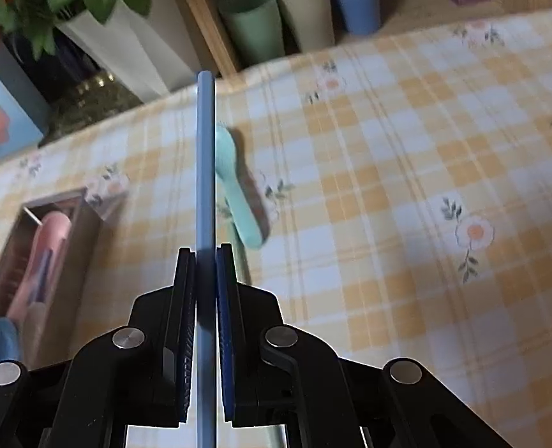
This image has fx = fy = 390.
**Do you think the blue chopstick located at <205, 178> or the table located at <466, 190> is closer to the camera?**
blue chopstick

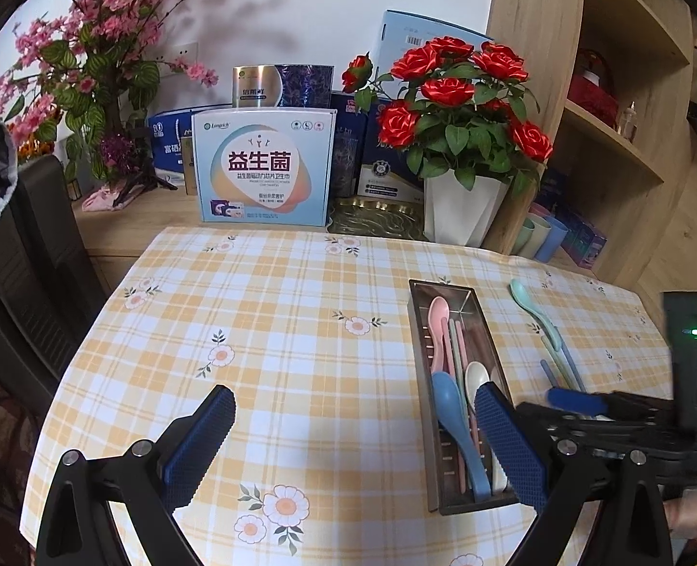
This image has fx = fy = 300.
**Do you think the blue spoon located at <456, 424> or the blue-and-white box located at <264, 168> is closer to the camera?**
blue spoon

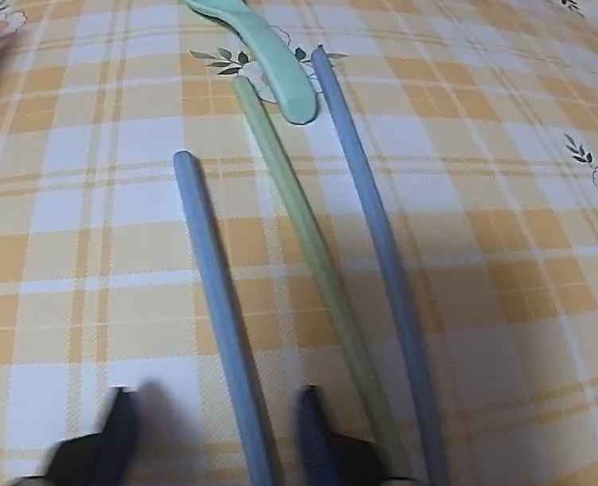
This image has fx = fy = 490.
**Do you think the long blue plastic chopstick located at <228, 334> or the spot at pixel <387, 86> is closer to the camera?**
long blue plastic chopstick located at <228, 334>

